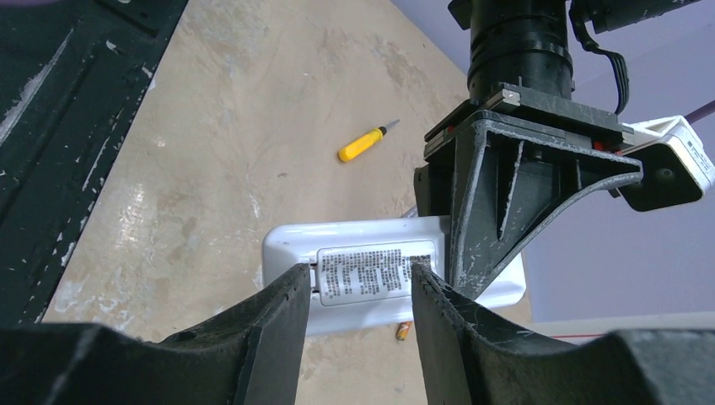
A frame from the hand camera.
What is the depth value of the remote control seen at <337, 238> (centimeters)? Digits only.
16.1
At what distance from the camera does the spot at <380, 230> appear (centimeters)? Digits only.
16.7
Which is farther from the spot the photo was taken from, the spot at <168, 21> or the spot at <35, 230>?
spot at <168, 21>
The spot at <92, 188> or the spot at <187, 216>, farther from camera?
spot at <187, 216>
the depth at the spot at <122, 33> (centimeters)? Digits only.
31.4
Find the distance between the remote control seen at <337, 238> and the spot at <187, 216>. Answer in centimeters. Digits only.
20.0
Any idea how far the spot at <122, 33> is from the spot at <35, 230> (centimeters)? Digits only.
18.3
